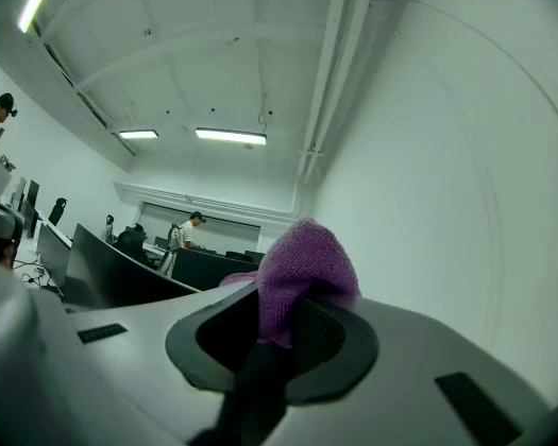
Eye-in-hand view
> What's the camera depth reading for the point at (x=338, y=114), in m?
Roughly 2.01 m from the viewpoint.
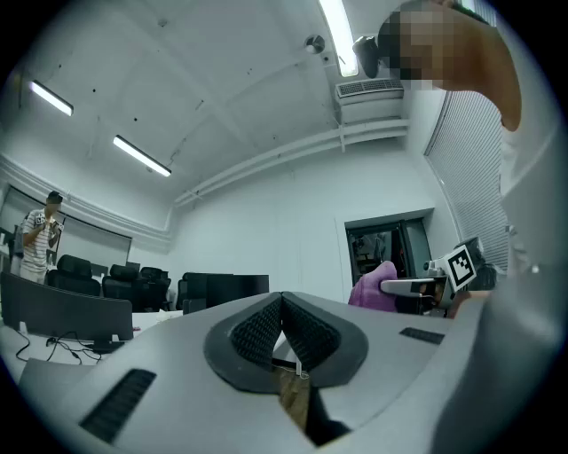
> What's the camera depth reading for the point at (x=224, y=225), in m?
Roughly 2.48 m from the viewpoint.
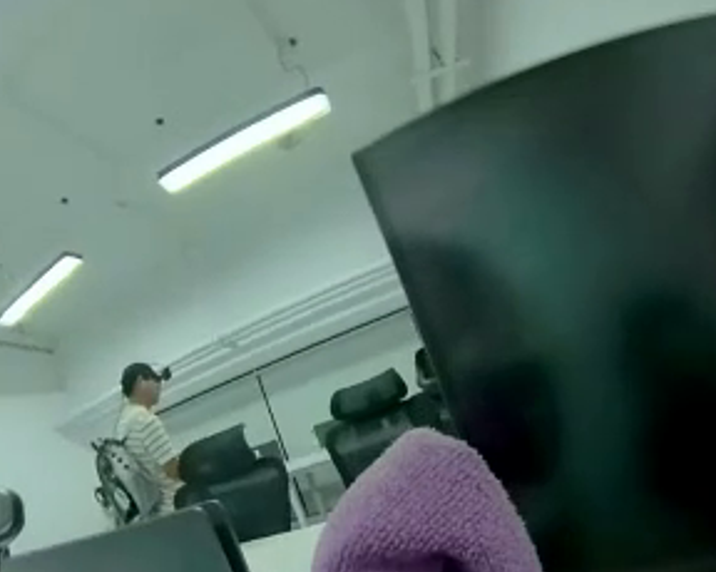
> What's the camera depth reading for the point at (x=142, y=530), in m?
Roughly 0.50 m from the viewpoint.
